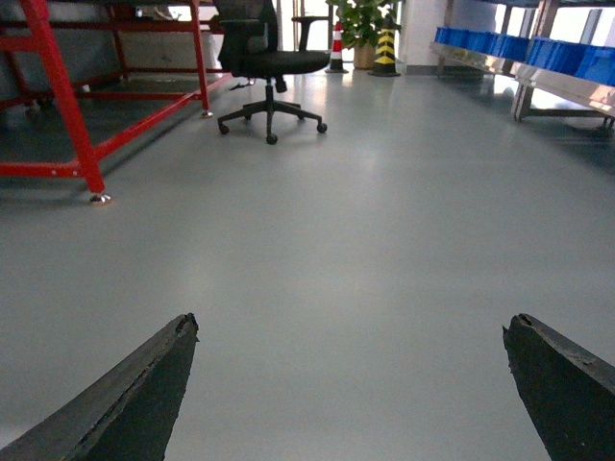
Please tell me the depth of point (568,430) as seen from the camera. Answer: About 7.9 cm.
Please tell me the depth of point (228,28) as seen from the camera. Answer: About 203.2 cm.
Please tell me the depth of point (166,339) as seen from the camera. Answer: About 8.7 cm.
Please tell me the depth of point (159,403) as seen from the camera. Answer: About 8.2 cm.
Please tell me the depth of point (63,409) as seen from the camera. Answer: About 6.8 cm.
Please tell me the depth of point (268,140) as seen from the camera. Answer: About 215.8 cm.
